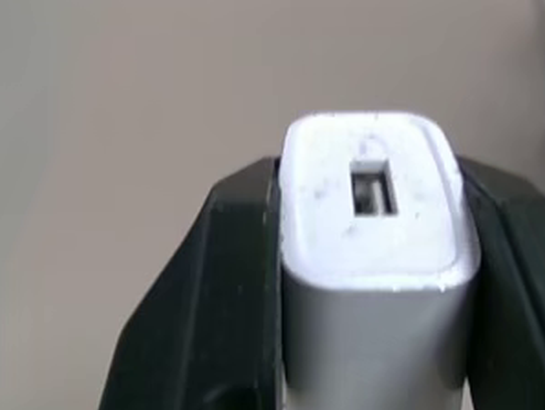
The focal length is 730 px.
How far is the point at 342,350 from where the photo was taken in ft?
0.27

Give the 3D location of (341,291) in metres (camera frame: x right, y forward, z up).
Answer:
(0.007, 0.077, -0.009)

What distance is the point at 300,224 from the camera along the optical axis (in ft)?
0.28

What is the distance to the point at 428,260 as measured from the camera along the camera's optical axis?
0.08m

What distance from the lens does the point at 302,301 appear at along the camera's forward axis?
3.14 inches

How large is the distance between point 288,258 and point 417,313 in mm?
15

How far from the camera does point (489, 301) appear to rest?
3.06 inches

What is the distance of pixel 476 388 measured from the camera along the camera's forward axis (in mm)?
84

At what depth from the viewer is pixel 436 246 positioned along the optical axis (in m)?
0.08

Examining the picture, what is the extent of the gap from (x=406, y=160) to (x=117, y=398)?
4.7 centimetres

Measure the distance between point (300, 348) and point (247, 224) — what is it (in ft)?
0.05

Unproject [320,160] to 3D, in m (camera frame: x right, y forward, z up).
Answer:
(0.006, 0.094, 0.006)

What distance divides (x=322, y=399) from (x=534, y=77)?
30.0cm

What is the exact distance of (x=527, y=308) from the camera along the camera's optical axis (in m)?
0.07

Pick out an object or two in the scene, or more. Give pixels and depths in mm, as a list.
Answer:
- charger (372, 269): 78 mm
